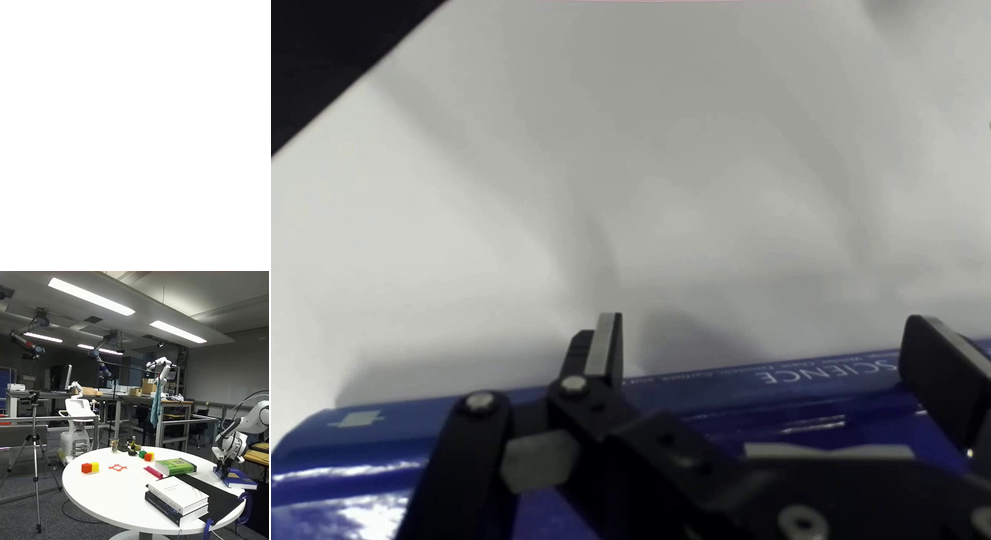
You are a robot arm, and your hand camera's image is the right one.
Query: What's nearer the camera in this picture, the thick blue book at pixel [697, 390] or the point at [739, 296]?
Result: the thick blue book at pixel [697, 390]
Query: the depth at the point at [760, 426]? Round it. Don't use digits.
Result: fifteen centimetres
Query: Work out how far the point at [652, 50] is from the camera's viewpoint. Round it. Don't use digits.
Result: nineteen centimetres
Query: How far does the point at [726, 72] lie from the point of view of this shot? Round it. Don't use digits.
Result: nineteen centimetres
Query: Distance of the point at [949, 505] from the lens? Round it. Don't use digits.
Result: eight centimetres
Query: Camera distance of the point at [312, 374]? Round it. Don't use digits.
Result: eighteen centimetres
